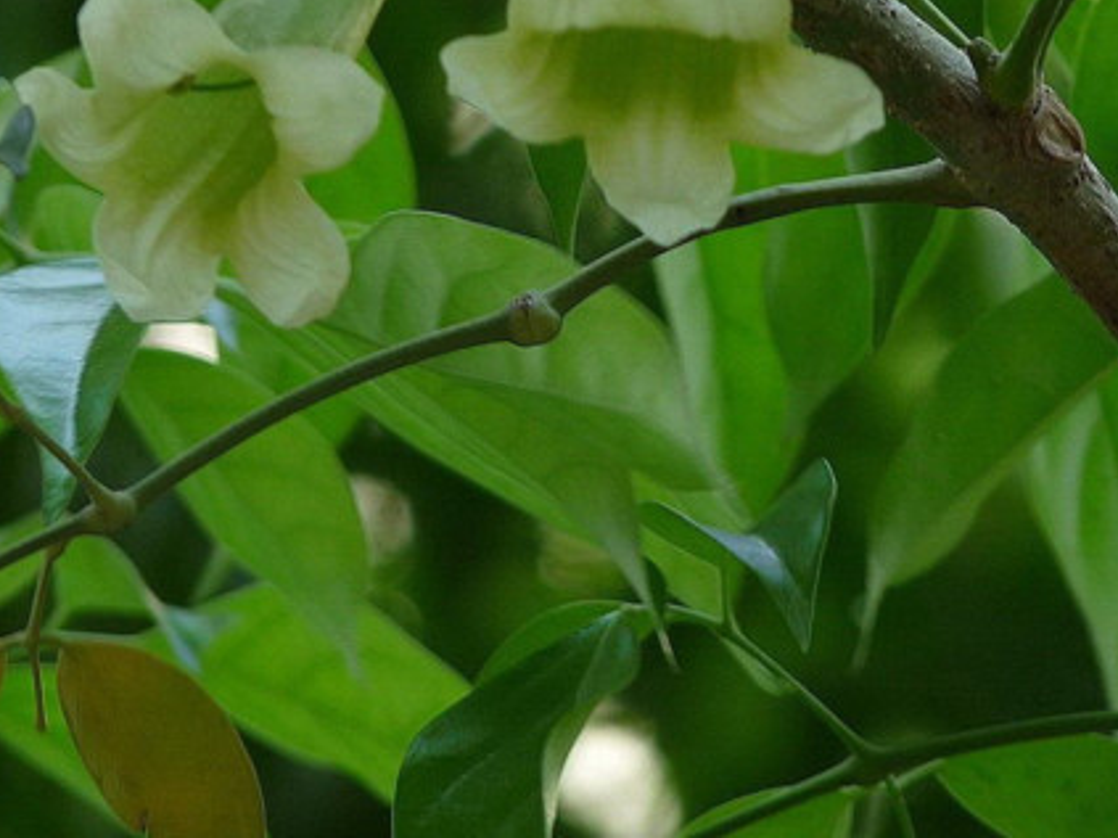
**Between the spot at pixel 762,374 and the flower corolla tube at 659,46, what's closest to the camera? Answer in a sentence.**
Of the spot at pixel 762,374 and the flower corolla tube at 659,46, the one in front from the camera's view is the flower corolla tube at 659,46.

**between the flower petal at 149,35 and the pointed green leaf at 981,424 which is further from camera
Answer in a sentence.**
Between the flower petal at 149,35 and the pointed green leaf at 981,424, the more distant from the lens is the pointed green leaf.

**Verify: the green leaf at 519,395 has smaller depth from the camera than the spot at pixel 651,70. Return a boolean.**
false

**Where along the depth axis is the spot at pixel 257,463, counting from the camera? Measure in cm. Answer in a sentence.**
The spot at pixel 257,463 lies at roughly 49 cm from the camera.

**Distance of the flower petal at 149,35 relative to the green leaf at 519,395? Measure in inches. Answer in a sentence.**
The straight-line distance between the green leaf at 519,395 and the flower petal at 149,35 is 4 in.

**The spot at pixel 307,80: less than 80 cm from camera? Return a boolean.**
true

